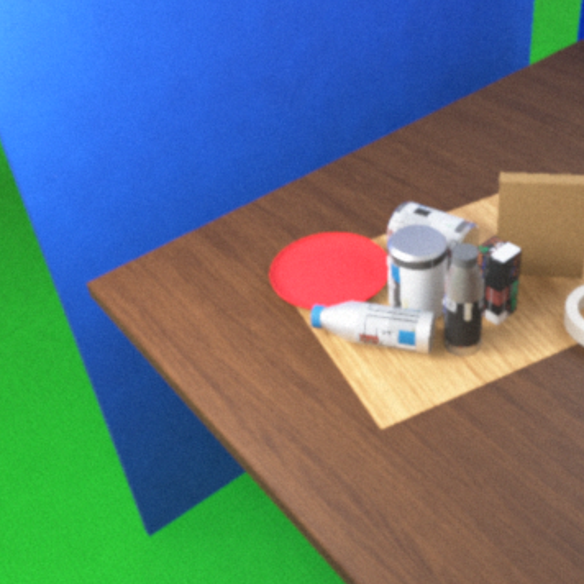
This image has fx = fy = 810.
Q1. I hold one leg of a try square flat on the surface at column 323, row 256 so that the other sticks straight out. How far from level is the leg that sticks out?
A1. 89 degrees

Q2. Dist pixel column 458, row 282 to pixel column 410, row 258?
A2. 0.08m

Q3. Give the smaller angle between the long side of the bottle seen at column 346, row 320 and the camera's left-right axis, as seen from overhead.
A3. 19 degrees

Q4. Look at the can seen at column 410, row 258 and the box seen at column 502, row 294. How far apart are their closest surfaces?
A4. 0.03m

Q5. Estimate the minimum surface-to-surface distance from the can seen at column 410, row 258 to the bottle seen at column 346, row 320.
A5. 0.01m

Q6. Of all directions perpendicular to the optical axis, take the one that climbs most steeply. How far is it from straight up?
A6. 40 degrees

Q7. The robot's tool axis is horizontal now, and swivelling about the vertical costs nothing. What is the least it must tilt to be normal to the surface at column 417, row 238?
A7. 90 degrees

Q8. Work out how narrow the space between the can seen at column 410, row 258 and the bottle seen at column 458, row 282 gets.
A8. 0.03m

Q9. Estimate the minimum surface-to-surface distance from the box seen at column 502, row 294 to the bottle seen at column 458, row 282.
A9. 0.03m

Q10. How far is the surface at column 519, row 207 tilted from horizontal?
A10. 90 degrees

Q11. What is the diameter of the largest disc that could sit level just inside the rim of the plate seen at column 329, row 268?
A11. 0.16m

